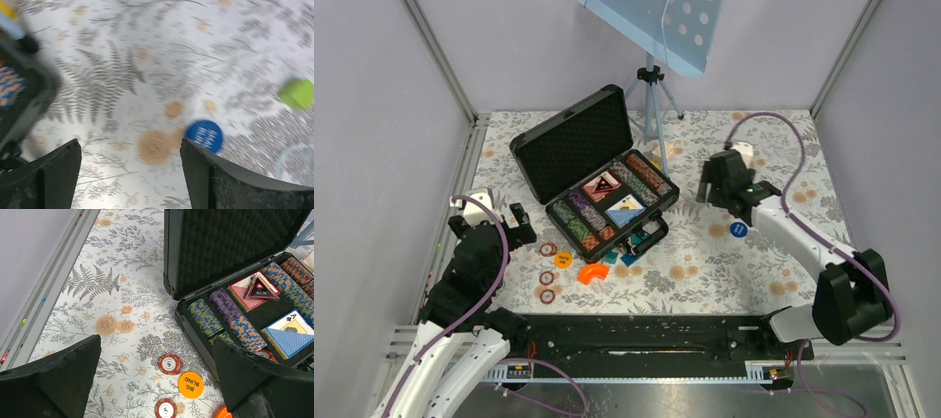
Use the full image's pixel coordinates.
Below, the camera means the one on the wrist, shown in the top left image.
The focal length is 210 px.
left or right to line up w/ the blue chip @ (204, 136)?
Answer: right
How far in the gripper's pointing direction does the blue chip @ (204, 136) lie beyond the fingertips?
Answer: 0.068 m
